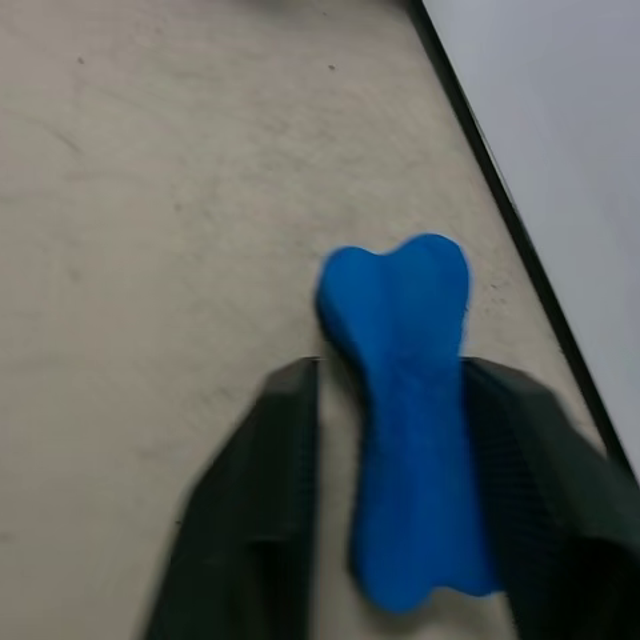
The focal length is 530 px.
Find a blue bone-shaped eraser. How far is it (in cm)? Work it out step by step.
Location: (404, 412)
Opposite edges: (388, 254), (435, 587)
Span in pixels = √((435 - 388)² + (587 - 254)²) = 336 px
True span ≈ 6.4 cm
Distance = focal length · true span / span in pixels = 530 · 6.4 / 336 = 10.1 cm
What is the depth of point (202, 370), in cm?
10.4
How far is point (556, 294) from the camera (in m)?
0.157
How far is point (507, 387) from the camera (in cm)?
8.2
